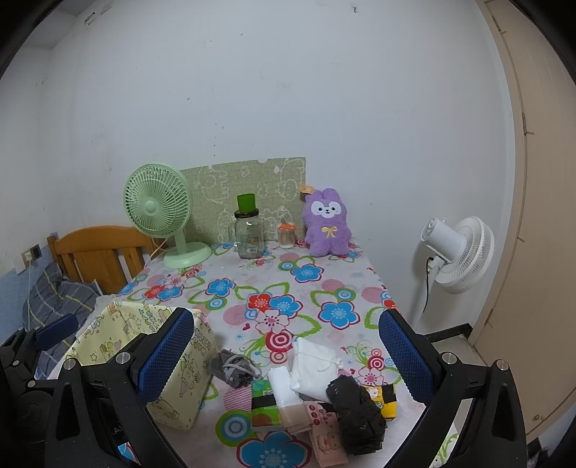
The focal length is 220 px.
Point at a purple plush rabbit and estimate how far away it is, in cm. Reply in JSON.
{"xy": [328, 234], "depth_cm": 62.8}
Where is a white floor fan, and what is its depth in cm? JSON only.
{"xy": [463, 249], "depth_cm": 56.9}
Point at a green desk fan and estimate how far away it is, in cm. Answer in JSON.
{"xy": [157, 194], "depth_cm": 49.6}
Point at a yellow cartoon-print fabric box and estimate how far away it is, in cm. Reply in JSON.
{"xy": [121, 322], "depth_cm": 30.3}
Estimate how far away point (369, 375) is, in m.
0.271
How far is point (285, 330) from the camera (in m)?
0.379
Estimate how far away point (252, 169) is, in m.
0.699
